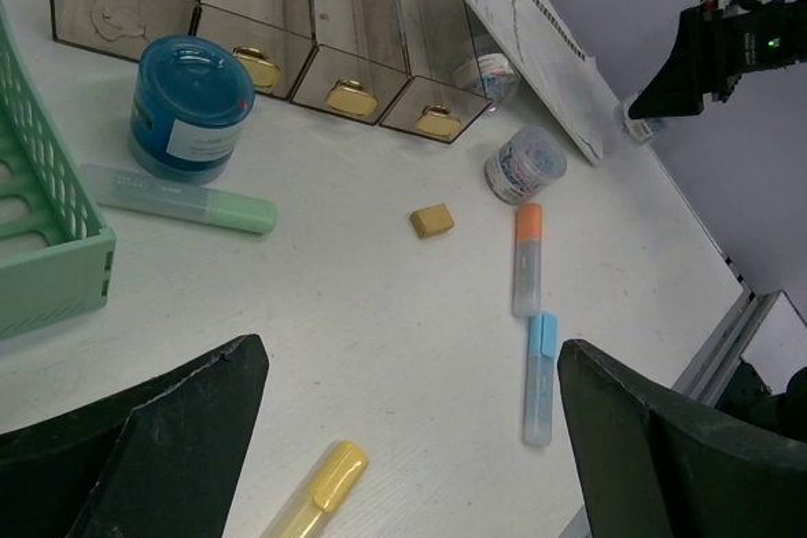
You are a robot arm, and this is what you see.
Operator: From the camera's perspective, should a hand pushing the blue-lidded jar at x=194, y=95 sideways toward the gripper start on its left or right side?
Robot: left
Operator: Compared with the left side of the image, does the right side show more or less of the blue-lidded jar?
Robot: less
